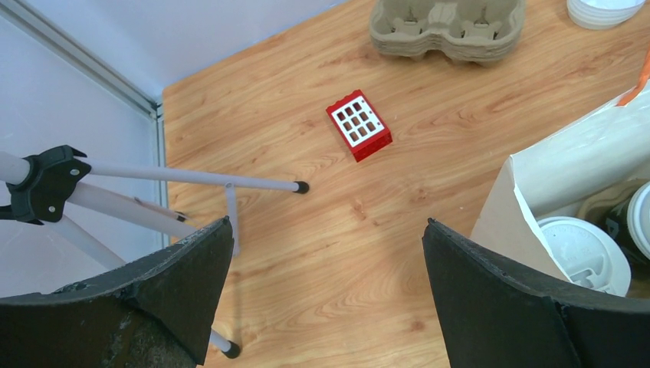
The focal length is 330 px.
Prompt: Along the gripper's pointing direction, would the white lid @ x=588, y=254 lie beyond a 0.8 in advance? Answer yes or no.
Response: Yes.

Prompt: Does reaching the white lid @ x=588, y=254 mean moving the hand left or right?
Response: right

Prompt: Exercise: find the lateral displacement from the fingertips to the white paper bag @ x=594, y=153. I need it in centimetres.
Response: 19.2 to the right

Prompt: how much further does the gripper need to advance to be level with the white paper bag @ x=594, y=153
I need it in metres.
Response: 0.089

